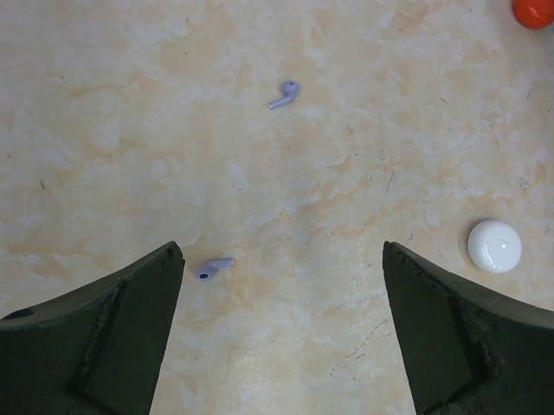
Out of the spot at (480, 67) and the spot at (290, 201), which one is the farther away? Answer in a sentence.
It would be the spot at (480, 67).
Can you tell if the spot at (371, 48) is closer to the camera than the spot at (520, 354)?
no
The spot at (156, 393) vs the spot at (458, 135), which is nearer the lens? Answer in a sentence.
It looks like the spot at (156, 393) is nearer.
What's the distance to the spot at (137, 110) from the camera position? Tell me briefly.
Roughly 0.286 m from the viewpoint.
